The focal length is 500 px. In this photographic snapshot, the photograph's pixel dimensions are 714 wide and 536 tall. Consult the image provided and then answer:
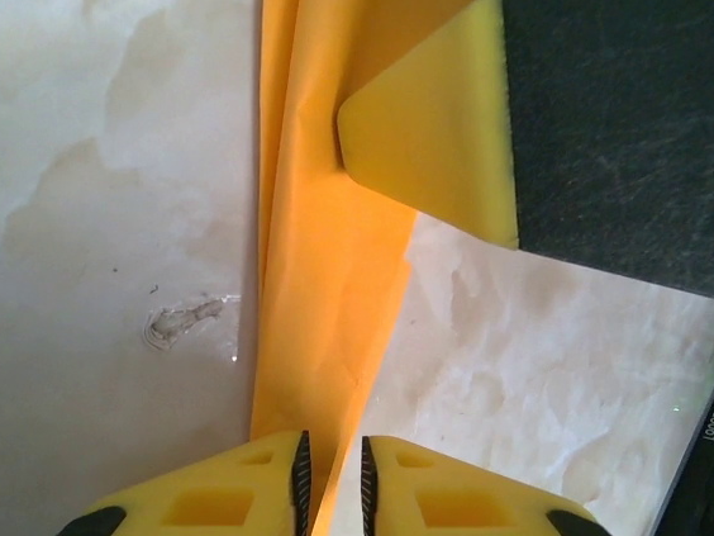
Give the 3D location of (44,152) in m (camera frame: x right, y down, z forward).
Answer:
(-0.044, -0.016, 0.068)

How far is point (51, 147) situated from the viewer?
69 millimetres

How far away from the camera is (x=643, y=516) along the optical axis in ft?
0.736

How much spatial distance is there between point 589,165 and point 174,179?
62 mm

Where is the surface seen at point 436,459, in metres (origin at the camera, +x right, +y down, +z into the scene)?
(0.013, 0.031, 0.080)

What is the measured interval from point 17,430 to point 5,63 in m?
0.051

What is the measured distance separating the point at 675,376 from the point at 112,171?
0.846 ft

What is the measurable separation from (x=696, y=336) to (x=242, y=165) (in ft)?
0.852

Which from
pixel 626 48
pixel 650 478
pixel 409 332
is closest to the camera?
pixel 626 48

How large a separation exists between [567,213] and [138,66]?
68 mm

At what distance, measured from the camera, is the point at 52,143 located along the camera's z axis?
69mm

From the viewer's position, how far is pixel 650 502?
0.748 feet

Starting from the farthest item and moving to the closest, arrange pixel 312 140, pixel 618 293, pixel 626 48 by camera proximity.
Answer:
pixel 618 293 → pixel 312 140 → pixel 626 48

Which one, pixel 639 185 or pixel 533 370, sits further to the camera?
pixel 533 370

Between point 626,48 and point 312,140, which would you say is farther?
point 312,140

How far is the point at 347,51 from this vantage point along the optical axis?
98 mm

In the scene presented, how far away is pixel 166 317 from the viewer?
81 mm

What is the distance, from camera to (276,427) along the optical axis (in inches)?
3.72

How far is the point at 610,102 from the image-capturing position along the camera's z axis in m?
0.065

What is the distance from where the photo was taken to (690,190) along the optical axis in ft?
0.214

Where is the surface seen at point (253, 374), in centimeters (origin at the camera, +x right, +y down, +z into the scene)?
(-1.9, 2.0, 9.2)

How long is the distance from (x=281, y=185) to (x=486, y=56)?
42 millimetres
